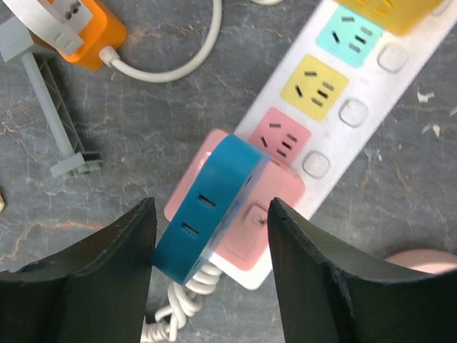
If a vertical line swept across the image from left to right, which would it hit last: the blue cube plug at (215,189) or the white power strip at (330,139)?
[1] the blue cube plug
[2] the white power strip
2
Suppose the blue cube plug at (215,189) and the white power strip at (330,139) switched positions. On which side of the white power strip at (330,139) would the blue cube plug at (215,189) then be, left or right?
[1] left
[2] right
2
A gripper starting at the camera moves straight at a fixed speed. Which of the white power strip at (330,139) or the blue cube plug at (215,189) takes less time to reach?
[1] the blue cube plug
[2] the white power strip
1
